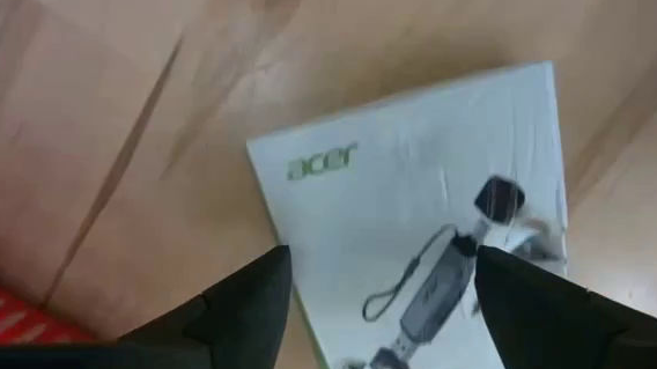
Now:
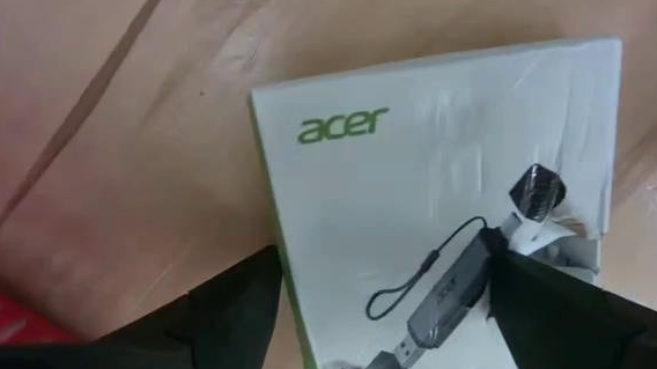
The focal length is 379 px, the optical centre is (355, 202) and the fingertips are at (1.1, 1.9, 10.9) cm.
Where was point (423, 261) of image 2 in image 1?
[406, 268]
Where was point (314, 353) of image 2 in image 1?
[323, 352]
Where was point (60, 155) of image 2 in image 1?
[104, 209]
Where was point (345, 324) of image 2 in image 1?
[347, 326]
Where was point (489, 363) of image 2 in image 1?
[477, 354]
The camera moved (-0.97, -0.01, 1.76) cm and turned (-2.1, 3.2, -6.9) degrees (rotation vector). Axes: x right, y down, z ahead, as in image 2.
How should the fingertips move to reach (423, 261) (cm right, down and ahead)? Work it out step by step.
In image 1: (406, 268)
Lens distortion: small
Corrected for the turn = (406, 268) rotated by (2.1, -3.2, 6.9) degrees = (377, 258)
Shift in x = 377 - 423 = -46 px
Pixels from centre = 377 - 355 = 22 px
Depth = (focal length * move right - pixels from centre * move ahead) / shift = (379 * (-0.97) - 22 * 1.76) / (-46) = (-367.63 - 38.72) / (-46) = -406.35 / (-46) = 8.8 cm
Right of the camera = (x - centre x) * depth / focal length = (423 - 355) * 8.8 / 379 = 1.6 cm
Down from the camera = (y - centre y) * depth / focal length = (261 - 202) * 8.8 / 379 = 1.4 cm
Offset = (right, down, depth) - fingertips = (1.6, 1.4, 8.8) - (1.1, 1.9, 10.9) = (0.5, -0.5, -2.1) cm
Is that point where the fingertips would close? maybe
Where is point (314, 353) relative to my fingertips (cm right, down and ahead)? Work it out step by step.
In image 1: (323, 352)
Lens distortion: small
Corrected for the turn = (323, 352) rotated by (2.1, -3.2, 6.9) degrees = (285, 331)
Shift in x = 285 - 314 = -29 px
Pixels from centre = 285 - 355 = -70 px
Depth = (focal length * move right - pixels from centre * move ahead) / shift = (379 * (-0.97) - (-70) * 1.76) / (-29) = (-367.63 - (-123.2)) / (-29) = -244.43 / (-29) = 8.4 cm
Right of the camera = (x - centre x) * depth / focal length = (314 - 355) * 8.4 / 379 = -0.9 cm
Down from the camera = (y - centre y) * depth / focal length = (353 - 202) * 8.4 / 379 = 3.3 cm
Offset = (right, down, depth) - fingertips = (-0.9, 3.3, 8.4) - (1.1, 1.9, 10.9) = (-2.0, 1.4, -2.5) cm
Is that point where the fingertips would close? maybe
